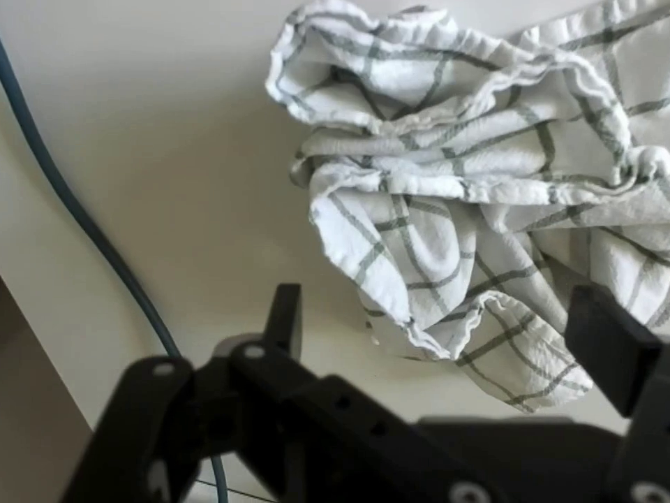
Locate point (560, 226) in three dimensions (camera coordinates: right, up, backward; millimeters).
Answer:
(104, 12, -237)

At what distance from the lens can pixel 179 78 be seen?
0.930 ft

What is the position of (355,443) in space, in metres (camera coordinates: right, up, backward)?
(0.003, -0.030, -0.081)

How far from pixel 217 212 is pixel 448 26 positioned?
0.605ft

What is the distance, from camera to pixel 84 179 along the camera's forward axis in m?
0.344

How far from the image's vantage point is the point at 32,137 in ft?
1.060

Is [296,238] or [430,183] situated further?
[296,238]

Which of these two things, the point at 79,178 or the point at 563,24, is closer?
the point at 563,24

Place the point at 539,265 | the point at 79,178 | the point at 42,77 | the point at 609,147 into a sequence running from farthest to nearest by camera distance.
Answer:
the point at 79,178, the point at 42,77, the point at 539,265, the point at 609,147

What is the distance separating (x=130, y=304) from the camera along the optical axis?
40.9cm

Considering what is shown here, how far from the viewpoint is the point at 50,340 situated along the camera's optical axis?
0.467 metres

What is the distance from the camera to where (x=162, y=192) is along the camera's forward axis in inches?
13.10

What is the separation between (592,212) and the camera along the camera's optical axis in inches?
8.99

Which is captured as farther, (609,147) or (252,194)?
(252,194)

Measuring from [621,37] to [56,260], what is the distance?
39.7 cm

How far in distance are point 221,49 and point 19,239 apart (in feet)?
0.803

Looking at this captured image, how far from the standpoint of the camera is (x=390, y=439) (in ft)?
0.265

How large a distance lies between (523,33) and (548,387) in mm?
176

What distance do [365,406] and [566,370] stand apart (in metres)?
0.211

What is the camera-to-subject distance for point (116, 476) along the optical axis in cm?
8.0

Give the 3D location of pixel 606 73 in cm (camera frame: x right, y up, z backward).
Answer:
(11.6, 7.6, -21.9)

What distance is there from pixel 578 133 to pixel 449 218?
0.066 metres

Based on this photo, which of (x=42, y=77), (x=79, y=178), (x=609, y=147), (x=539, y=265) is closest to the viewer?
(x=609, y=147)
